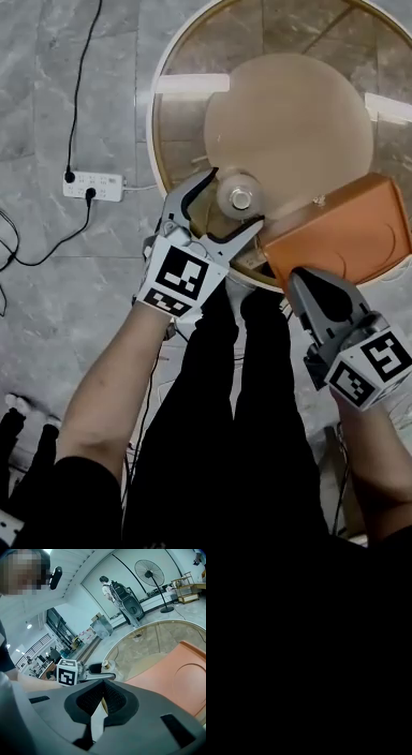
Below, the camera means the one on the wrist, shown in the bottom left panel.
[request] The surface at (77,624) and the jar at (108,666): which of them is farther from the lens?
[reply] The surface at (77,624).
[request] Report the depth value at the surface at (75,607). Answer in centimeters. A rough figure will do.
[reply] 255cm.
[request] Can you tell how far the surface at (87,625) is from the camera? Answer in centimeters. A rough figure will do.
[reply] 315cm.
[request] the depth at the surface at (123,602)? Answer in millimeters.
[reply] 959mm.
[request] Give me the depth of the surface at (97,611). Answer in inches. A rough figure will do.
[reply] 94in.
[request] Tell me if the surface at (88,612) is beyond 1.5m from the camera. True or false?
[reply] True.
